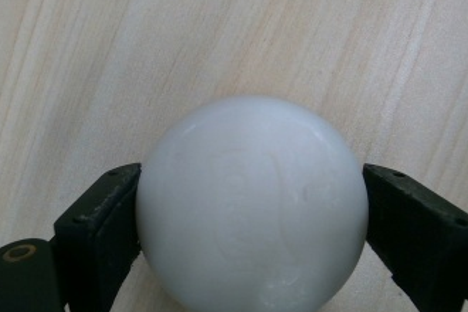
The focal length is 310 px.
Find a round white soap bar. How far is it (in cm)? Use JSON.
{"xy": [251, 200], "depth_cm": 7.0}
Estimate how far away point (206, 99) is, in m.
0.12
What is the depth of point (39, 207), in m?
0.12
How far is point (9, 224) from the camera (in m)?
0.12
